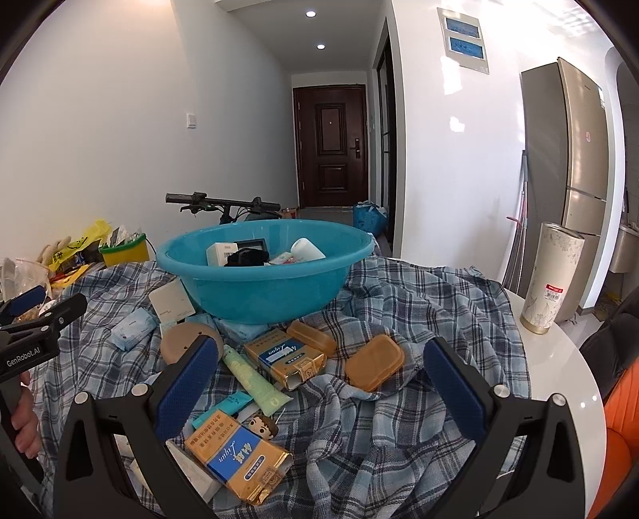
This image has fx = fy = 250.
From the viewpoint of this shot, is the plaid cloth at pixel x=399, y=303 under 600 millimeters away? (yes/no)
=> Yes.
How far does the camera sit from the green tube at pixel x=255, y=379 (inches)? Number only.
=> 9.5
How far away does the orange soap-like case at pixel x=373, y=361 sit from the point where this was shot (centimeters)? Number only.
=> 23.5
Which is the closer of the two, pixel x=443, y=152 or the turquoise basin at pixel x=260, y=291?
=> turquoise basin at pixel x=260, y=291
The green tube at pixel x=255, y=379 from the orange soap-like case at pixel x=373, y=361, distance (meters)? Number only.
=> 0.127
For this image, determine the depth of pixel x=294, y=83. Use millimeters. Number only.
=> 3339
